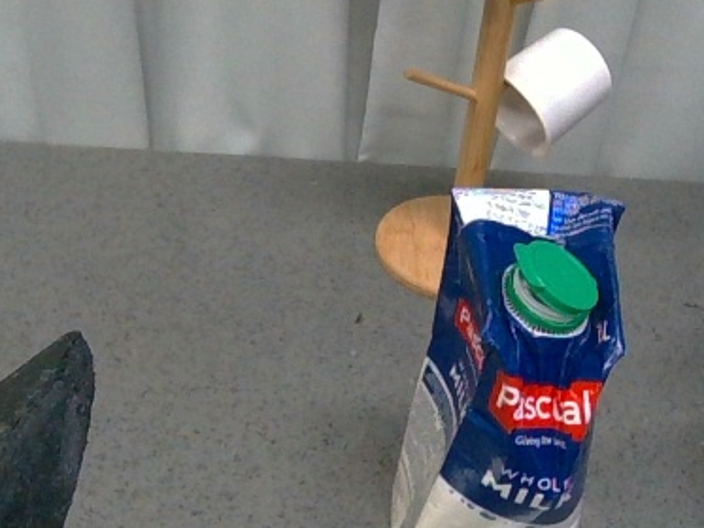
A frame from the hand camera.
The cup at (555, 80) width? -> about 8.7 cm
